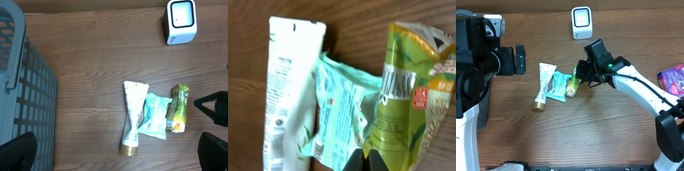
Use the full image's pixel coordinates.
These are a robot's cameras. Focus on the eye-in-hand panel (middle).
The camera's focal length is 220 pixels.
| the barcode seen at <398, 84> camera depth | 128 millimetres |
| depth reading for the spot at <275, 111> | 226 millimetres |
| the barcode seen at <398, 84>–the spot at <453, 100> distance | 67 millimetres |
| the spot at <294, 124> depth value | 236 millimetres |
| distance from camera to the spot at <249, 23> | 325 millimetres |
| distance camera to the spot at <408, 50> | 126 millimetres |
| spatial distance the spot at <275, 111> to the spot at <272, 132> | 22 millimetres |
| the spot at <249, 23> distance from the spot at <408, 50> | 272 millimetres |
